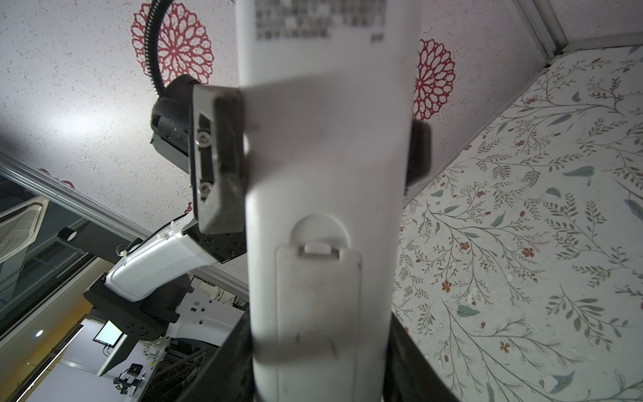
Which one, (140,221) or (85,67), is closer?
(85,67)

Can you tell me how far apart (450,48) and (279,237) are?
2.123 ft

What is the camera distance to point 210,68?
0.505 meters

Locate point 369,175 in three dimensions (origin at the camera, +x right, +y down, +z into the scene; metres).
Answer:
(0.013, -0.005, 0.058)

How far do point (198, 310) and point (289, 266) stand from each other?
0.452 m

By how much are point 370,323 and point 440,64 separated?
0.632 meters

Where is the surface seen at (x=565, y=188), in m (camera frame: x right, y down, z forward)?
(0.364, -0.009, 0.332)

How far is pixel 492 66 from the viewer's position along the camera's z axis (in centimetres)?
54.1

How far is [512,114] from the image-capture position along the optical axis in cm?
48.0

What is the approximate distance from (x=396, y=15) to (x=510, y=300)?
0.399 m

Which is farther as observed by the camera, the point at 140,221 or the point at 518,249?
the point at 140,221

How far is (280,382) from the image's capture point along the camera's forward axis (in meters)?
0.070

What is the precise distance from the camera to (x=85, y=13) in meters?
0.453

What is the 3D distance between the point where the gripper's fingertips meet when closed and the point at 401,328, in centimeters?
3.4

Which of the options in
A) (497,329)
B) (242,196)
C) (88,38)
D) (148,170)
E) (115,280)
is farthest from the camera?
(148,170)

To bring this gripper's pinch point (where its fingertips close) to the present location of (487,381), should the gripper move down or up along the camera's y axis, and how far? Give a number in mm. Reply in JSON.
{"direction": "down", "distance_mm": 171}

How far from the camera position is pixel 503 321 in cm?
30.5

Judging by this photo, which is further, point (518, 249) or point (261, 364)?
point (518, 249)

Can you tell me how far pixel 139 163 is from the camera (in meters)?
0.582

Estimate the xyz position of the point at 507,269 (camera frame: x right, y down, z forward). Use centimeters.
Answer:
(28.0, 10.4, 33.4)

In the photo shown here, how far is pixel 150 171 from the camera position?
0.592 metres

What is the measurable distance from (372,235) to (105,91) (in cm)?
71.4

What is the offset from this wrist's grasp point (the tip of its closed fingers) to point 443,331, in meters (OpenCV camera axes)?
(0.198, 0.152, 0.261)

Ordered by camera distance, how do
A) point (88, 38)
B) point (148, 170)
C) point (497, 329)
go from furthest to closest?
point (148, 170)
point (88, 38)
point (497, 329)

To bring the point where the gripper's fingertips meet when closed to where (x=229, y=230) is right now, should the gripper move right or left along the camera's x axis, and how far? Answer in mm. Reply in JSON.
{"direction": "left", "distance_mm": 26}

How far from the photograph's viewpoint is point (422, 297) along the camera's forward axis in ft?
1.361

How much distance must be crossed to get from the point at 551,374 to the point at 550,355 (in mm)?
18
